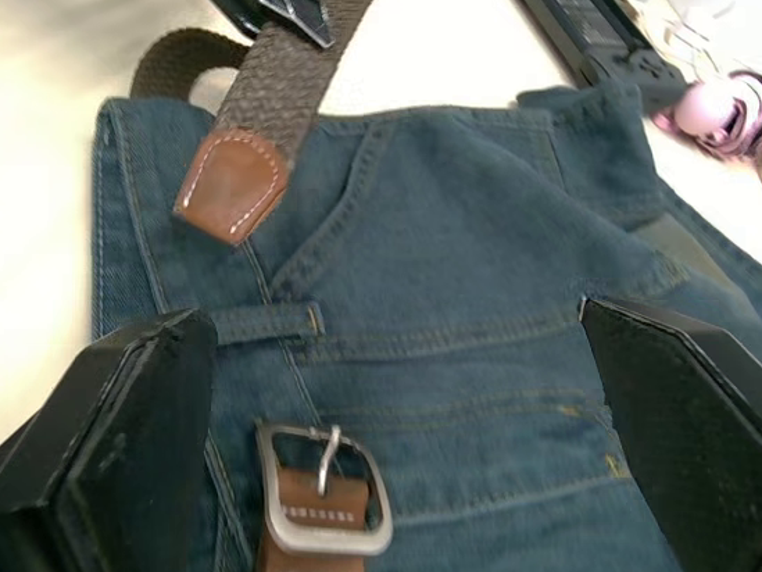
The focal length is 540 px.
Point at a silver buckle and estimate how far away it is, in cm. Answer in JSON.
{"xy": [294, 537], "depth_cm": 15.8}
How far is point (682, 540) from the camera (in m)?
0.073
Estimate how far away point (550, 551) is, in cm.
20.3
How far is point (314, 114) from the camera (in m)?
0.207
